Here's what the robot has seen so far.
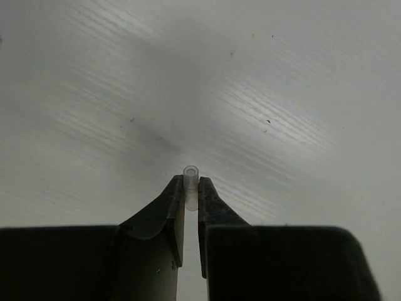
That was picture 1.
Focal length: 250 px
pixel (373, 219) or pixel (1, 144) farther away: pixel (373, 219)
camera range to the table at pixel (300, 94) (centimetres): 17
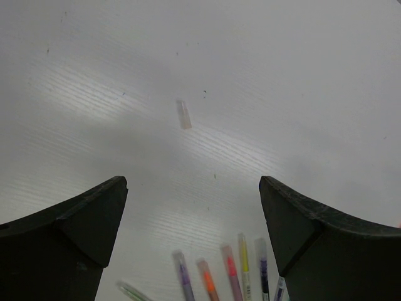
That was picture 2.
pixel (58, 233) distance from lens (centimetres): 8
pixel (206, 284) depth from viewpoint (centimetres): 33
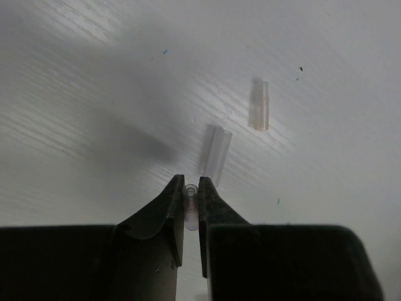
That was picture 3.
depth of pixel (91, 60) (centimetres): 13
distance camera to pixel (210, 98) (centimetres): 16
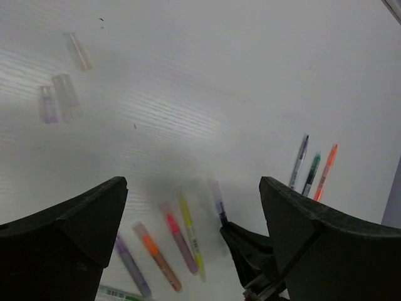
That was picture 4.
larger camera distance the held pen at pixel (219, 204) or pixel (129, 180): held pen at pixel (219, 204)
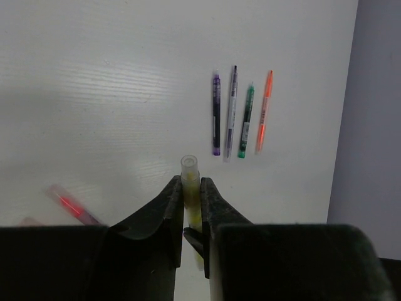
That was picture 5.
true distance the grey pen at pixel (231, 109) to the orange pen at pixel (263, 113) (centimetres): 8
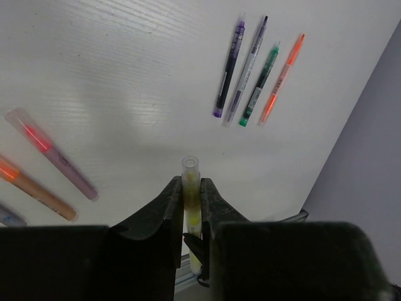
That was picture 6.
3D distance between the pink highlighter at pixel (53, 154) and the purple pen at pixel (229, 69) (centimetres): 21
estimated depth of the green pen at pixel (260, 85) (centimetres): 34
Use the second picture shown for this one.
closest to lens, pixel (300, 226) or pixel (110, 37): pixel (300, 226)
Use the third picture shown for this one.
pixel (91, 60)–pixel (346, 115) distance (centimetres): 19
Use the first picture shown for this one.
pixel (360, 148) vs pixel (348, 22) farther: pixel (360, 148)
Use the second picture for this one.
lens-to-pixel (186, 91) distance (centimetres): 29
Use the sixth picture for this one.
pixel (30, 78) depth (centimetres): 19
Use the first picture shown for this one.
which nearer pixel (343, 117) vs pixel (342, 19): pixel (342, 19)
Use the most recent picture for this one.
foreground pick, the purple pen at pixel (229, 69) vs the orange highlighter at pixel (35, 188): orange highlighter
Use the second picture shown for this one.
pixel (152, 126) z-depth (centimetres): 28
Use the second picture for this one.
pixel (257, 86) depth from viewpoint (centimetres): 32
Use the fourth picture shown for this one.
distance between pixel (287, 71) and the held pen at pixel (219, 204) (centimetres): 22
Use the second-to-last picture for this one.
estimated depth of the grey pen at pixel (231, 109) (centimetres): 36
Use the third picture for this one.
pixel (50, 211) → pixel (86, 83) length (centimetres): 9
